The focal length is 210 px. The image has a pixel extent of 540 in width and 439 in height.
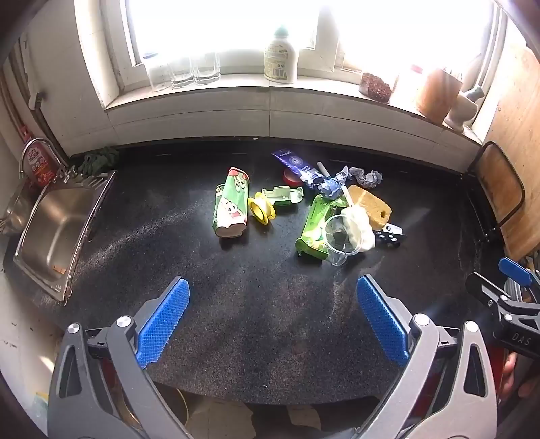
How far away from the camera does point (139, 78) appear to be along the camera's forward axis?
382mm

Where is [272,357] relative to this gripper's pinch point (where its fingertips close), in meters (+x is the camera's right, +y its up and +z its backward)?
(0.003, -0.176, -0.134)

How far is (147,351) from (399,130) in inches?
22.53

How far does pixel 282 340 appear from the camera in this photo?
28.0 cm

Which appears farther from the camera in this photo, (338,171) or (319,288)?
(338,171)

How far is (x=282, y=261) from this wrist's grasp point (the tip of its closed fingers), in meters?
0.226

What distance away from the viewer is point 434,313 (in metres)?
0.287

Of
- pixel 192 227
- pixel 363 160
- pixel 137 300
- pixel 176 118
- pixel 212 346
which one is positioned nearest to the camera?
pixel 212 346

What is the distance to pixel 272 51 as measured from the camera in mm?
315

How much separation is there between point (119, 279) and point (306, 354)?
1.202 feet

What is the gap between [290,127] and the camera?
0.446 m

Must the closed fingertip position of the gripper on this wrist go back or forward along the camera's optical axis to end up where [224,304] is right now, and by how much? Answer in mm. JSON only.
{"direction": "forward", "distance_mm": 178}

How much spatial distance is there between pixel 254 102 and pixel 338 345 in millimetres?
488

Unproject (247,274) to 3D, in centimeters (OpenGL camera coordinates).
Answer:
(-3.9, -9.2, -33.8)

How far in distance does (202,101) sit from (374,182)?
1.393ft

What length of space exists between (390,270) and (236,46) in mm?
578

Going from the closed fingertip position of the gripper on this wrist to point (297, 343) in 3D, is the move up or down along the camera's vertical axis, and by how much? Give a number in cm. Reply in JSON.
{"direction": "down", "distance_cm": 15.6}

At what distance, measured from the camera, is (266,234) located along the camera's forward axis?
37.9 centimetres

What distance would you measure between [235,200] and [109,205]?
0.348m

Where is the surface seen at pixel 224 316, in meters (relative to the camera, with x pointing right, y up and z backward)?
(-0.073, -0.155, -0.297)

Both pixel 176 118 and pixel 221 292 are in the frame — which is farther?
pixel 176 118

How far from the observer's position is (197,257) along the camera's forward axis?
350mm

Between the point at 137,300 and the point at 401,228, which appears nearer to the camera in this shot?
the point at 137,300

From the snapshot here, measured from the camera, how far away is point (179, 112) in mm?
410

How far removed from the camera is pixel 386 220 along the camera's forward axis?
363mm

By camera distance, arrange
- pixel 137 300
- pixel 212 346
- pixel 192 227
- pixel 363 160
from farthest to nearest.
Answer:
1. pixel 363 160
2. pixel 192 227
3. pixel 137 300
4. pixel 212 346

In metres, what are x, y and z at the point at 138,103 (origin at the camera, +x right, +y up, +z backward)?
(-0.325, 0.283, -0.374)
